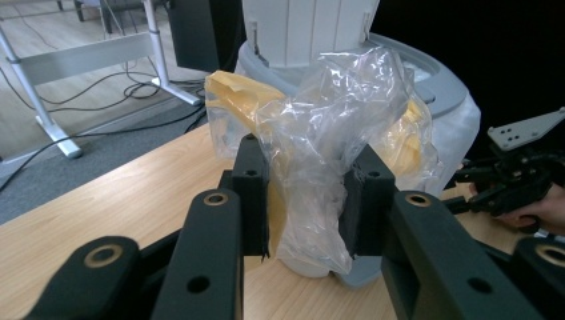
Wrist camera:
Query: Quick sanity check: point <391, 235> more than 4cm out from the camera? Yes or no?
Result: Yes
Query: depth of point <253, 75>
In centimetres, please. Round it.
Result: Roughly 25cm
Query: Would point <103, 138> be farther from the viewpoint than point <347, 42>? Yes or no?
Result: Yes
Query: Please compute the straight-line distance between point <45, 88> and point <227, 286>. In centimetres, please. Round it.
Result: Roughly 249cm
Query: delta depth point <45, 88> vs point <227, 286> (centimetres)? Round it.
Result: Roughly 187cm
Query: How much distance separates the camera from point <503, 167> (centimetres)? Round it.
Result: Roughly 38cm
Query: How far is point <503, 167> to point <103, 138> (centimetres)? Round it.
Result: Roughly 172cm
Query: Calculate the distance from point <391, 235> to point <253, 75>. In centimetres, please. Round it.
Result: Roughly 20cm
